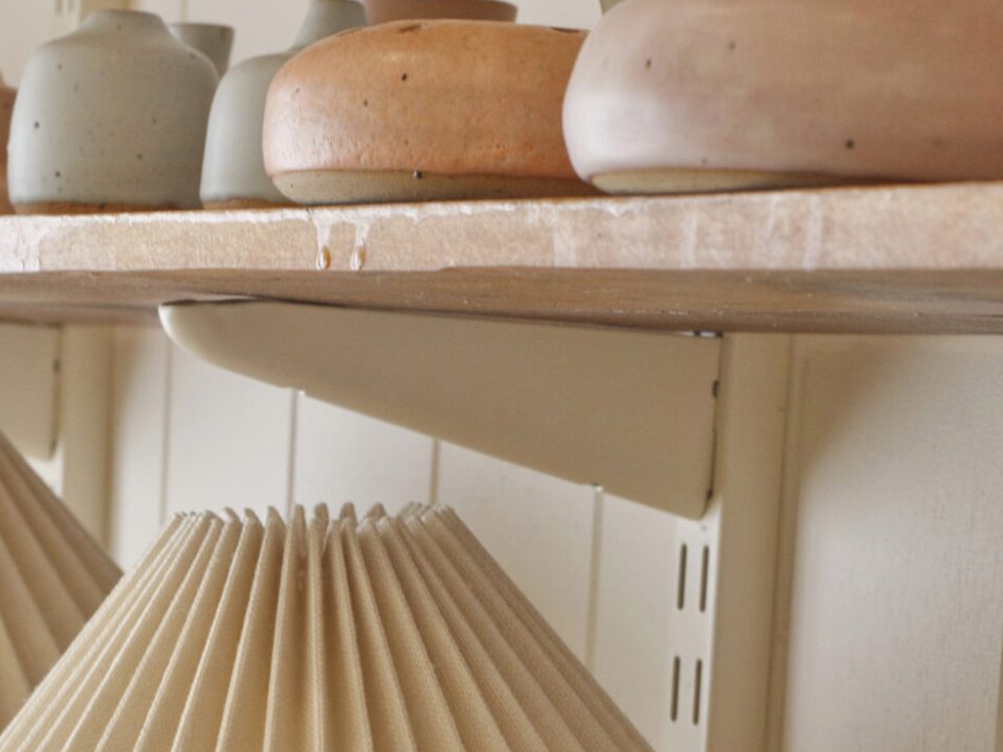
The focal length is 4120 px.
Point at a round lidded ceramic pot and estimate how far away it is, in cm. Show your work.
Location: (424, 113)
Edges: (265, 129), (562, 99)
Apparent size = √((562 - 265)² + (129 - 99)²) = 299 px
Actual size ≈ 9.7 cm
Depth = focal length × actual size / apparent size = 4120 × 9.7 / 299 = 133.7 cm
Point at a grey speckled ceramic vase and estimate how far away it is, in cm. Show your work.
Location: (111, 118)
Edges: (17, 206), (196, 49)
Apparent size = √((196 - 17)² + (206 - 49)²) = 238 px
Actual size ≈ 9.2 cm
Depth = focal length × actual size / apparent size = 4120 × 9.2 / 238 = 159.3 cm
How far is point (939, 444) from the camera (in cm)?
154.4
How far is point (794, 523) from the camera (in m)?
1.619
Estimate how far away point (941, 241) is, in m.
1.146
